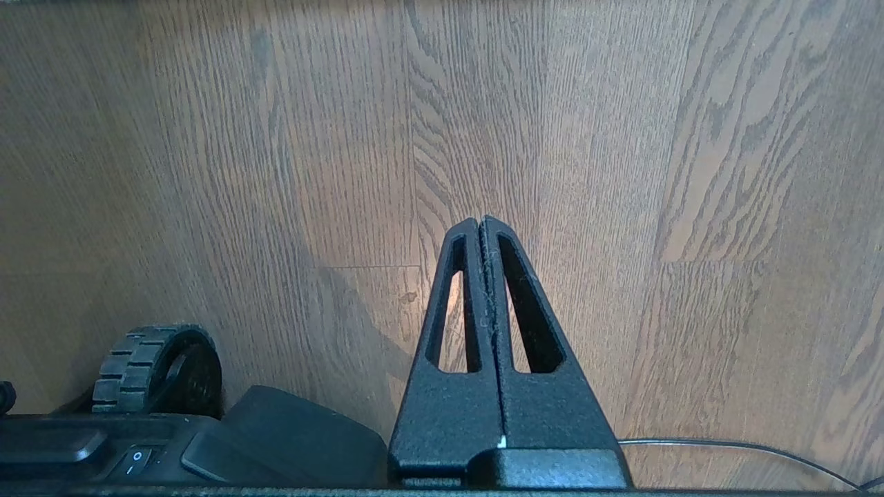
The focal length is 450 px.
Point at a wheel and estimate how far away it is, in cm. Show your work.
Pixel: (161, 366)
Endpoints: (101, 367), (220, 371)
Apparent size = sqrt((220 - 101)**2 + (371 - 367)**2) = 119 px
True size ~ 12.0 cm
Depth = focal length * true size / apparent size = 450 * 12.0 / 119 = 45.4 cm
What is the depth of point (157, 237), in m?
0.487
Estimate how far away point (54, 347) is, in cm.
55.2
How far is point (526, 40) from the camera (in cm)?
39.2
